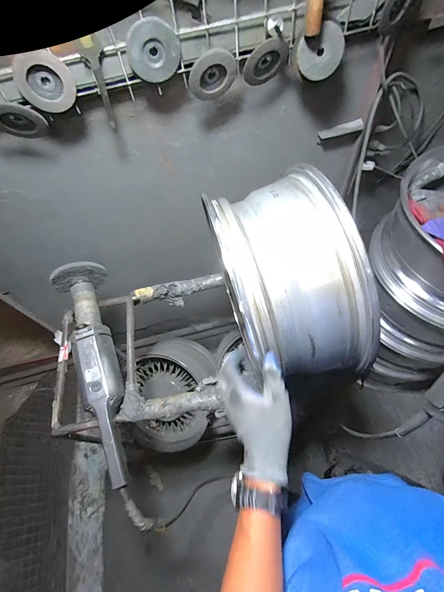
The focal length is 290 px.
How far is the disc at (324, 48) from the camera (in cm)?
56.4
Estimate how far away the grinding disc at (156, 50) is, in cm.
51.8
